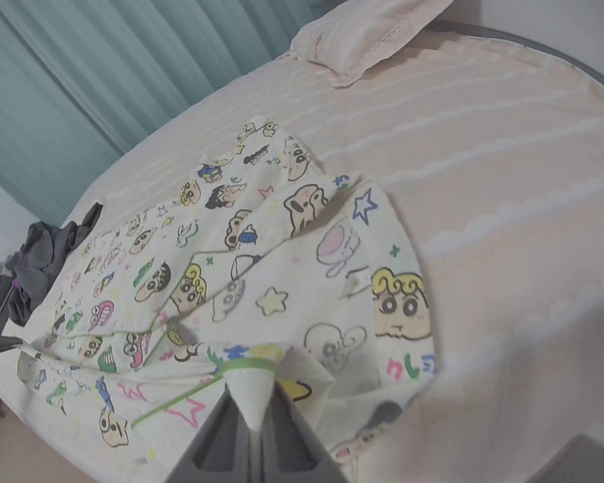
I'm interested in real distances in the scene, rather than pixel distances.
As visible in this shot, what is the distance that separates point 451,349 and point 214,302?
0.173m

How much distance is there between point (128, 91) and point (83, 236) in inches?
50.66

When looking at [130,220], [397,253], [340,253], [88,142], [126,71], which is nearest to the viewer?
[397,253]

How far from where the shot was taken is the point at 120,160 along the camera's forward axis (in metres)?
1.165

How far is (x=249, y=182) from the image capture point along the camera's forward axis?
0.254 m

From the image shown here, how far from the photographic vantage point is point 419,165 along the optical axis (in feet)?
0.697

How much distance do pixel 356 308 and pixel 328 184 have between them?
0.097m

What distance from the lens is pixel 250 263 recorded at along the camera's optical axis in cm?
19.6

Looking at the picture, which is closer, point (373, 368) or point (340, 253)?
point (373, 368)

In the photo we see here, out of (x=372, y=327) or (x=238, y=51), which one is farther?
(x=238, y=51)

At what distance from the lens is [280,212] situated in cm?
20.4

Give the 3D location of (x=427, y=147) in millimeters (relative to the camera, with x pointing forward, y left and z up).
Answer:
(224, -129, 93)

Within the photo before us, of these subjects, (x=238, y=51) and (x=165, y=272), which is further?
(x=238, y=51)

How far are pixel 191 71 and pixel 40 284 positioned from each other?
1440 millimetres

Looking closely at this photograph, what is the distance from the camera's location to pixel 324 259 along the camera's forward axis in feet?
0.586

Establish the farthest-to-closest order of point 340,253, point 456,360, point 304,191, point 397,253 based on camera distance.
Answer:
point 304,191 > point 340,253 > point 397,253 > point 456,360

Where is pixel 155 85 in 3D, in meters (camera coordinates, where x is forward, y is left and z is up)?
(1.172, 0.883, 1.043)

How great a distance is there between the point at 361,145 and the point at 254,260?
0.178 m

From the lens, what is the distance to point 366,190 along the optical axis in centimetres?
17.7

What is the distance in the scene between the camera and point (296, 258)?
0.188 m

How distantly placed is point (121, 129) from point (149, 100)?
1.051 ft

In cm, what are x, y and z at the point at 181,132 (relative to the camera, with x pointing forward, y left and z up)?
(70.4, 39.7, 38.6)

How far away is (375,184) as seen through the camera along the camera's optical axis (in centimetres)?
17.1
